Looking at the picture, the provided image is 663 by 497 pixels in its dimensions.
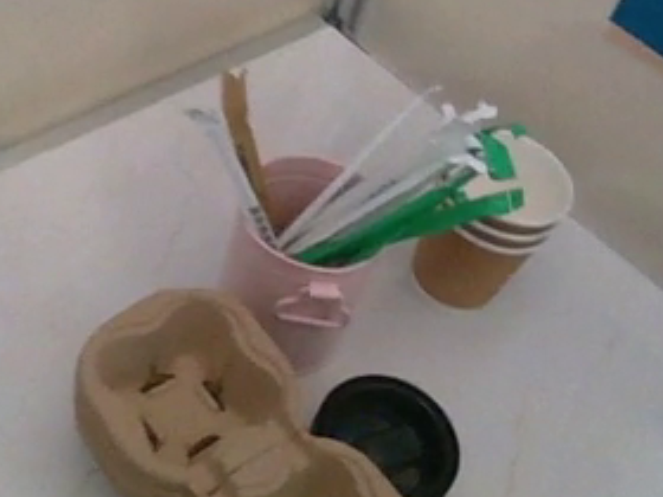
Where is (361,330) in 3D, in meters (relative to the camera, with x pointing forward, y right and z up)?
(0.652, 0.020, -0.057)

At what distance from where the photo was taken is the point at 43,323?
592mm

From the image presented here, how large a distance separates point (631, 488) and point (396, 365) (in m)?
0.175

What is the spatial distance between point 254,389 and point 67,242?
204 millimetres

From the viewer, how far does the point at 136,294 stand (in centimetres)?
62.6

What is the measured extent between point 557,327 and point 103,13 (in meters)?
0.414

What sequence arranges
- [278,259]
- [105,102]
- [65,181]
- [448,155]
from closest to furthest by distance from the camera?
[448,155], [278,259], [65,181], [105,102]

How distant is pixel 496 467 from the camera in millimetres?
612

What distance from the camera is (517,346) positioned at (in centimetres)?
68.2

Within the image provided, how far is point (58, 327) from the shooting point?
59.3 centimetres

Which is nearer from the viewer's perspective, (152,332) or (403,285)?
(152,332)

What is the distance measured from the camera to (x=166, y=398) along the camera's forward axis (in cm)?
52.3

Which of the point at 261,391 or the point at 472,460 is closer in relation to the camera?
the point at 261,391

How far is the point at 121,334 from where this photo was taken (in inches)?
19.50

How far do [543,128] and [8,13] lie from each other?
0.473 m

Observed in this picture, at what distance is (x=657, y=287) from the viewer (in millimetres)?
761

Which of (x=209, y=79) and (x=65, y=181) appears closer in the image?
(x=65, y=181)

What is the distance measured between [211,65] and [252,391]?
1.299 ft

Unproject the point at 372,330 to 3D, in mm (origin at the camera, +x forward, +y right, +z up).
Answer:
(655, 28, -57)

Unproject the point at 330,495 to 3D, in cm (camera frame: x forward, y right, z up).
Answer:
(49.6, -0.1, -13.2)

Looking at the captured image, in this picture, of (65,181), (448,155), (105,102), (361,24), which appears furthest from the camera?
(361,24)

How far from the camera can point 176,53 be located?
795 mm

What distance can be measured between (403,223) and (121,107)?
334mm
